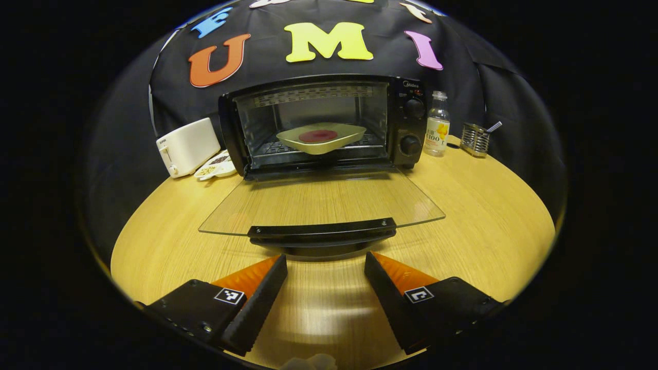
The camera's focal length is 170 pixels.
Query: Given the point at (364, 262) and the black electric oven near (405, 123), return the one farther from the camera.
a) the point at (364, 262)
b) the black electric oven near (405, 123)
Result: b)
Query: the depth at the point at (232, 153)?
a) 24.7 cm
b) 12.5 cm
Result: a)
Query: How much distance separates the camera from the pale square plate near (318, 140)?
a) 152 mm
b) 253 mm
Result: b)
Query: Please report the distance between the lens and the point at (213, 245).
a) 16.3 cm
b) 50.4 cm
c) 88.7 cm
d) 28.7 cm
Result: a)
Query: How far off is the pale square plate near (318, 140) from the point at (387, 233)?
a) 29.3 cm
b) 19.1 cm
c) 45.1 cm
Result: b)
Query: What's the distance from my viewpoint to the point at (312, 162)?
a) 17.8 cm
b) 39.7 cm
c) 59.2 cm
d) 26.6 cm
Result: d)
